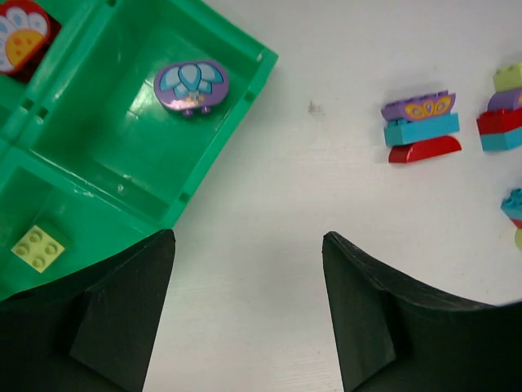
Input: Suppose the pale yellow-green lego at (38, 249) gets flicked horizontally so it leaves the picture as soon as possible. Does it go right or left?
Output: left
Input: Which gripper side, right or left, should face the pale yellow-green lego at (38, 249) for a sideways push, as the camera sees it?
Output: left
